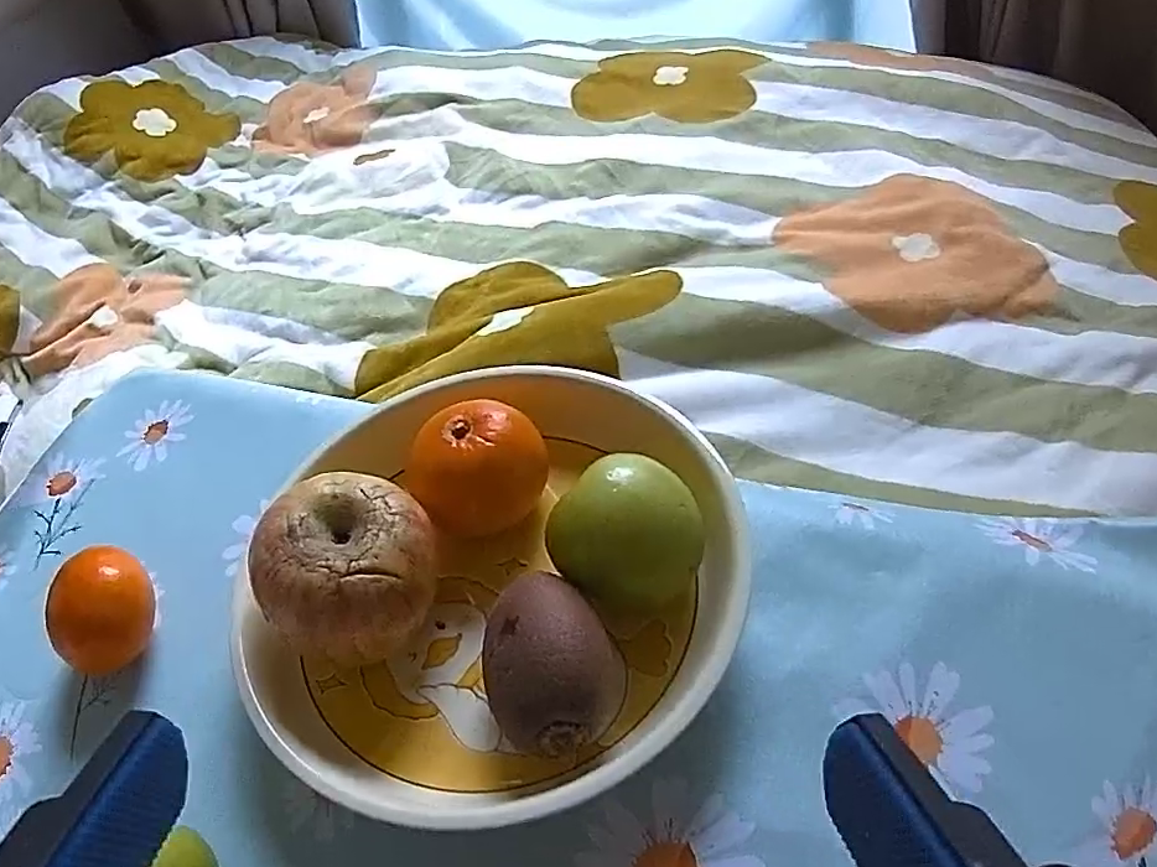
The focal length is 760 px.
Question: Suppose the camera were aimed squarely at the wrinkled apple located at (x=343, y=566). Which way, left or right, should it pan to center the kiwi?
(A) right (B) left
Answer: (A)

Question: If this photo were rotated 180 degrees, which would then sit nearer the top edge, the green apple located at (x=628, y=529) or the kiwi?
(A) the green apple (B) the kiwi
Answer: (B)

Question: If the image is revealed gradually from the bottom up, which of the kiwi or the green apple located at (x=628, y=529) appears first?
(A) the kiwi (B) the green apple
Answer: (A)

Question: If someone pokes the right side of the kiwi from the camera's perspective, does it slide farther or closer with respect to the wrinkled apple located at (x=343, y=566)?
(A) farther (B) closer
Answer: (B)

